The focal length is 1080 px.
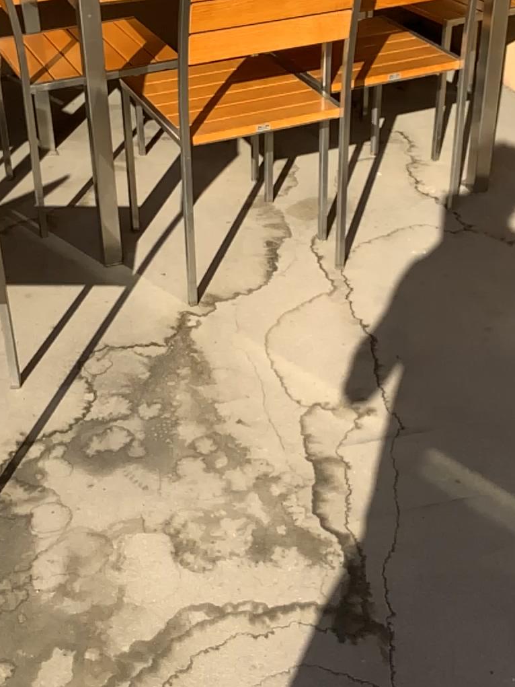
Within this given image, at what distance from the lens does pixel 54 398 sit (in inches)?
95.7

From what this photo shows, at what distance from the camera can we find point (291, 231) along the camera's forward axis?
10.2ft

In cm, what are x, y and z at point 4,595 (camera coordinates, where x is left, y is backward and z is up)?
(45, -194, -45)

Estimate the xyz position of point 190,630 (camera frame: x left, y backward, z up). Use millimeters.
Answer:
(115, -1866, -491)

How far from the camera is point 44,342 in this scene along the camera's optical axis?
2.61 m

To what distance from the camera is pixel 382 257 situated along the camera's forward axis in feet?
9.78

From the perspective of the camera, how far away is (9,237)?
3.11 m

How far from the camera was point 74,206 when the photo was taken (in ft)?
10.7

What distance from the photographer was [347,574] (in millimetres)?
1975

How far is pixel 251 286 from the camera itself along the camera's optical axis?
2836 mm

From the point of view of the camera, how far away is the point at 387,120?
150 inches

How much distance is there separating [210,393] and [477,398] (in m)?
0.60

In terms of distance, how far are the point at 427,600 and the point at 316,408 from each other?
1.95 ft

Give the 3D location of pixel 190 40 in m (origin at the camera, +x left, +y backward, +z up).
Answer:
(0.15, -2.35, 0.67)
